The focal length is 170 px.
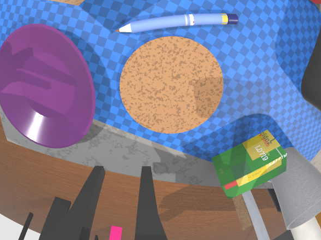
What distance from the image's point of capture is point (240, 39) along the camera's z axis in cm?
13.4

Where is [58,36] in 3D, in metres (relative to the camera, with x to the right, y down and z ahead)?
(-0.087, -0.072, 0.110)

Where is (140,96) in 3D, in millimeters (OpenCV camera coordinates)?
(-20, -23, 160)

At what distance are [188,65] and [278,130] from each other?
0.158m

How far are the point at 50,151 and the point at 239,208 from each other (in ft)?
4.521

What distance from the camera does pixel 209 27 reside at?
0.130 meters

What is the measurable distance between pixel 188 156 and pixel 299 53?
19.3 cm

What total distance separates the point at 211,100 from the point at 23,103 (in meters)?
0.220

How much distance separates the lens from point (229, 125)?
0.184 metres

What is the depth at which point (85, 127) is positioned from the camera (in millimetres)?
155

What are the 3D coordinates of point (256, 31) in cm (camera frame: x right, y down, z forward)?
(9.3, -8.8, 12.8)

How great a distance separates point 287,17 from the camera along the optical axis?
0.381ft

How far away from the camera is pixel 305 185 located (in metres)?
0.140

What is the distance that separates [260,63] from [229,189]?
0.144 metres

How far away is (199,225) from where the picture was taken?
76.53 inches

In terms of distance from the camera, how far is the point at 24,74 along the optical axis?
0.140 meters

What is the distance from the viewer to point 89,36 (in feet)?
0.432

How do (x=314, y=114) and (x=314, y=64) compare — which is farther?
(x=314, y=114)

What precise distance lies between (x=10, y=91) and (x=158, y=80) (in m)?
0.179
